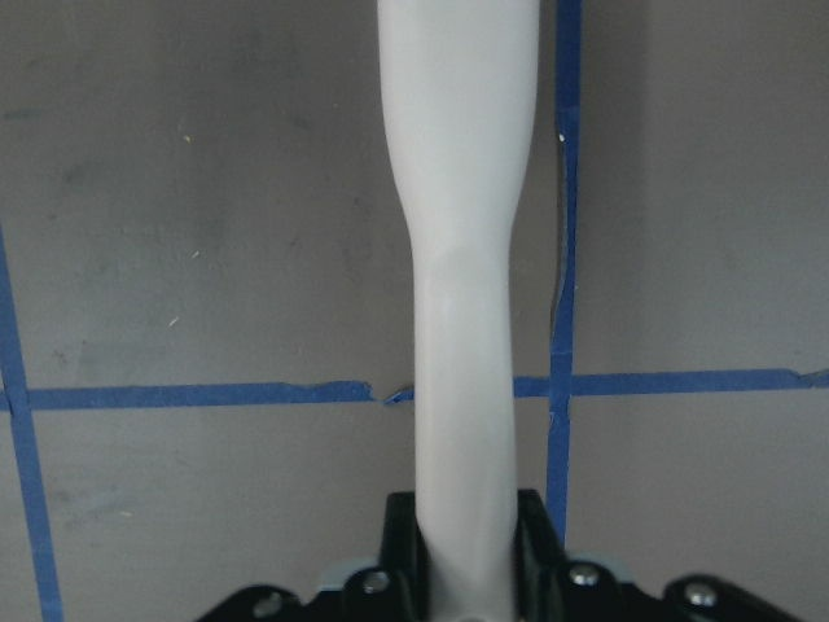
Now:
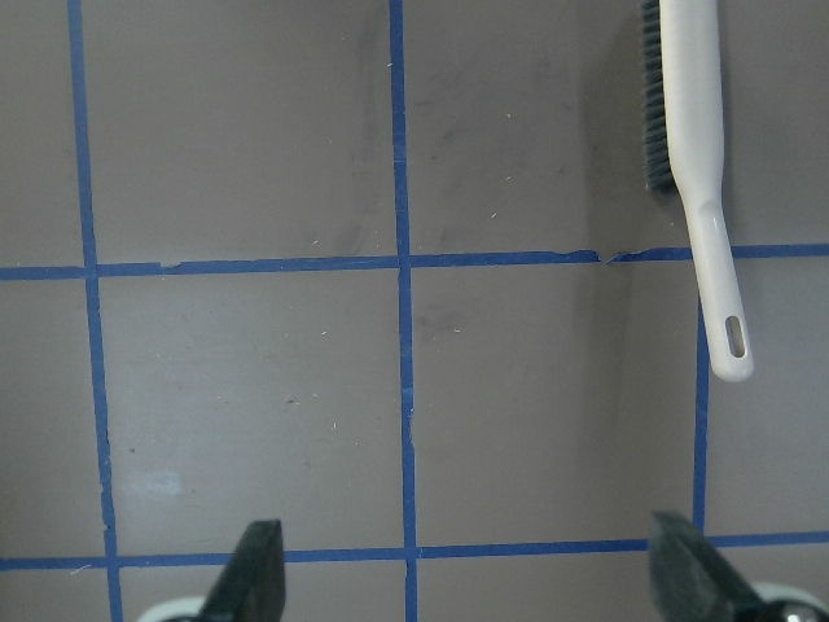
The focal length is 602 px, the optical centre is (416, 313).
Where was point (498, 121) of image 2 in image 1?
[167, 147]
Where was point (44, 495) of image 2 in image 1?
out of view
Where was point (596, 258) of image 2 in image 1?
[367, 395]
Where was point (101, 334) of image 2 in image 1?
out of view
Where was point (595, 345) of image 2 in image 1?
[368, 536]
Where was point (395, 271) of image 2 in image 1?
[6, 417]
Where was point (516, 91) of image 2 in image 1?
[198, 90]
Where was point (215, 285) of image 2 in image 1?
out of view
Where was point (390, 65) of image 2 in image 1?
out of view
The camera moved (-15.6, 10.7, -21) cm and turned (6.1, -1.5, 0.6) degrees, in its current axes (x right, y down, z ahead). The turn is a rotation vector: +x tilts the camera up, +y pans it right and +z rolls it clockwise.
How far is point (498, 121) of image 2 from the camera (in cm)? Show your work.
Match in image 1: (167, 147)
Lens distortion: small
Without the rotation = (167, 147) rotated by (-6.1, 1.5, -0.6) degrees = (189, 218)
Disparity in x = 189 - 498 = -309 px
Pixels from centre = 189 - 416 = -227 px
Depth = (focal length * move right - pixels from centre * move ahead) / disparity = (602 * (-15.6) - (-227) * (-21)) / (-309) = (-9391.2 - 4767) / (-309) = -14158.2 / (-309) = 45.8 cm
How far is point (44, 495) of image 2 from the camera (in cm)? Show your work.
Match in image 1: out of view, so can't triangulate
Estimated depth: about 48.4 cm
